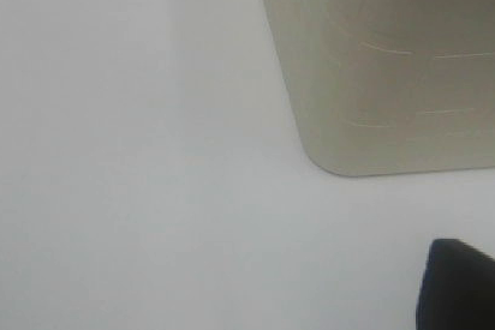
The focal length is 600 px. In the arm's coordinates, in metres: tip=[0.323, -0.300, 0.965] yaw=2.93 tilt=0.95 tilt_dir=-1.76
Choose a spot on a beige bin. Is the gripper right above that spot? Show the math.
Beige bin: at (401, 39)
Spot straight below the gripper: below the image
Error right in the image ≈ 0.110 m
Error up in the image ≈ 0.164 m
Image right, in the arm's axes = (cos(yaw), sin(yaw)) = (cos(2.93), sin(2.93)) = (-0.978, 0.210)
Image up, in the arm's axes = (-sin(yaw), cos(yaw)) = (-0.210, -0.978)
Move = error right × image right + error up × image up = 0.110 × (-0.978, 0.210) + 0.164 × (-0.210, -0.978) = (-0.142, -0.137) m
New position = tip + move = (0.323, -0.300) + (-0.142, -0.137) = (0.181, -0.437) m
Distance to move = √((-0.142)² + (-0.137)²) = 0.197 m
Lined up (within 0.02 m)? 0.197 ≥ 0.02, so no
